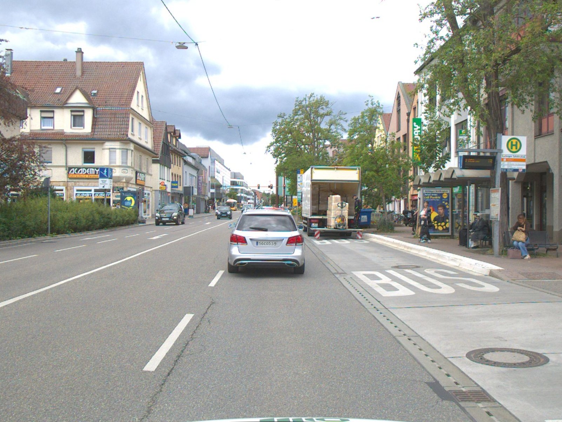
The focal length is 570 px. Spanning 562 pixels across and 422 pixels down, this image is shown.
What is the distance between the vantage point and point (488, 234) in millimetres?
19506

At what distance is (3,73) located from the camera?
21.1m

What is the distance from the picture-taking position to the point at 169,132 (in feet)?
258

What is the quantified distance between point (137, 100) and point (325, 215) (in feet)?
111

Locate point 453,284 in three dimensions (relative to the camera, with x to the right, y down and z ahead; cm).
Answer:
(342, 138, 1128)

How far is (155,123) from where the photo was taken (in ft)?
237

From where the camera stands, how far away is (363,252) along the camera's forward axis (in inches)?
758

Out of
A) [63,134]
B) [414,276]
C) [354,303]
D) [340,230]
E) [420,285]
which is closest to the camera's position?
[354,303]

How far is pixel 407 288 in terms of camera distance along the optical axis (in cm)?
1093

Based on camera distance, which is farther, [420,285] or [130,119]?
[130,119]

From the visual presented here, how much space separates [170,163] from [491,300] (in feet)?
226

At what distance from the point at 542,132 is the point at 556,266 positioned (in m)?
10.1

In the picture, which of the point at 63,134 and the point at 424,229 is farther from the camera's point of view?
the point at 63,134

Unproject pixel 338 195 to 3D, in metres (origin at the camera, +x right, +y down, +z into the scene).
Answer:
(3.41, -0.89, 33.75)

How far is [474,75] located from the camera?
1576cm

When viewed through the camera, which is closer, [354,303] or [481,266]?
[354,303]

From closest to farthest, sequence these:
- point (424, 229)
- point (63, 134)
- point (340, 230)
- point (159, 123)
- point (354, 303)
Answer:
1. point (354, 303)
2. point (424, 229)
3. point (340, 230)
4. point (63, 134)
5. point (159, 123)

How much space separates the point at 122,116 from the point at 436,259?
42011 mm

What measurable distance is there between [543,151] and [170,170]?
5989 centimetres

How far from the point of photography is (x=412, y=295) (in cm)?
1007

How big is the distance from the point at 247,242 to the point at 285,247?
2.69 feet

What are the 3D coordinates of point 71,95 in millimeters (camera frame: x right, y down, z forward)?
(-20046, -10562, 53994)

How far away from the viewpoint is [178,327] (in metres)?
7.33
